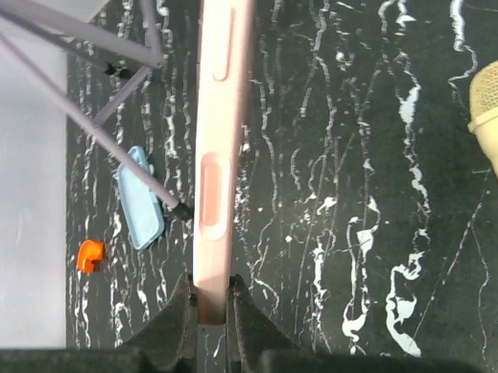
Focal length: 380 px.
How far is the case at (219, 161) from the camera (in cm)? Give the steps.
Physical size ≈ 1.2 cm
Edge pixels: (196, 160), (238, 162)
Size in the image = √((238 - 196)² + (162 - 160)²) = 42 px
Distance = focal length · physical size / size in the image = 380 · 1.2 / 42 = 10.9 cm
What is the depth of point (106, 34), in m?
0.435
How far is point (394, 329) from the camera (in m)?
0.294
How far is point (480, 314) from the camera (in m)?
0.252
